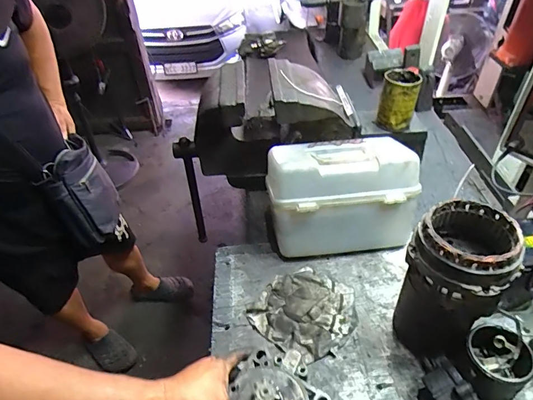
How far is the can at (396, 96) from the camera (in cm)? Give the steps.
Endpoints: (405, 68), (393, 132)
Physical size ≈ 14.3 cm
Size in the image = √((405 - 393)² + (132 - 68)²) = 65 px
Focal length ≈ 390 px
Depth = focal length × physical size / size in the image = 390 × 14.3 / 65 = 85.8 cm
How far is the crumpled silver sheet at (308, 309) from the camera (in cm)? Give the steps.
Endpoints: (266, 286), (348, 339)
Physical size ≈ 16.8 cm
Size in the image = √((348 - 266)² + (339 - 286)²) = 98 px
Depth = focal length × physical size / size in the image = 390 × 16.8 / 98 = 66.9 cm
